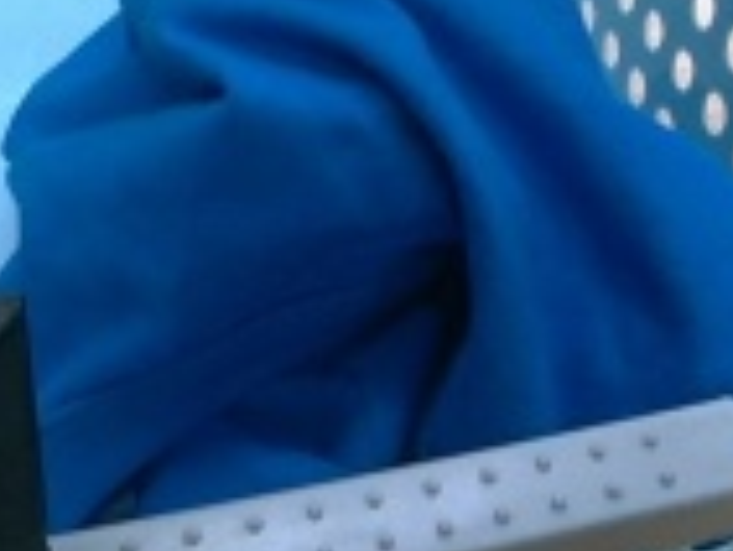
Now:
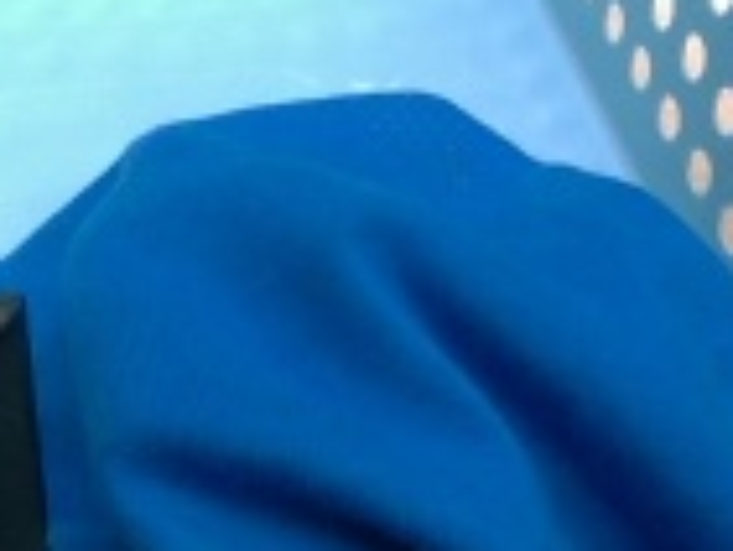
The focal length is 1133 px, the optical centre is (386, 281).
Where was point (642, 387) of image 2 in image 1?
[497, 18]
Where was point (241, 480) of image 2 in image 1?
[242, 37]
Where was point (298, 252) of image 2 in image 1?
out of view
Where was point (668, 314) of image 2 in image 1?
out of view
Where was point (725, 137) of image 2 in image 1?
out of view
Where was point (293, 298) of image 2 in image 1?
out of view
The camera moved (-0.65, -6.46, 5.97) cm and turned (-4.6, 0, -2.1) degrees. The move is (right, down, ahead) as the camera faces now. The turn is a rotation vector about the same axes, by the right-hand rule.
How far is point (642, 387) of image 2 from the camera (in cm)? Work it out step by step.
Same point in image 1: (497, 18)
Lens distortion: small
Without the rotation = (497, 18) rotated by (4.6, 0, 2.1) degrees = (511, -75)
Shift in y = -75 - 387 = -462 px
Pixels from centre = -75 - 281 = -356 px
Depth = (focal length * move down - pixels from centre * move ahead) / shift = (1133 * (-6.46) - (-356) * 5.97) / (-462) = (-7319.18 - (-2125.32)) / (-462) = -5193.86 / (-462) = 11.2 cm
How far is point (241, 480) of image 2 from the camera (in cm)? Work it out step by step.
Same point in image 1: (242, 37)
Lens distortion: small
Without the rotation = (242, 37) rotated by (4.6, 0, 2.1) degrees = (250, -65)
Shift in y = -65 - 480 = -545 px
Pixels from centre = -65 - 281 = -346 px
Depth = (focal length * move down - pixels from centre * move ahead) / shift = (1133 * (-6.46) - (-346) * 5.97) / (-545) = (-7319.18 - (-2065.62)) / (-545) = -5253.56 / (-545) = 9.6 cm
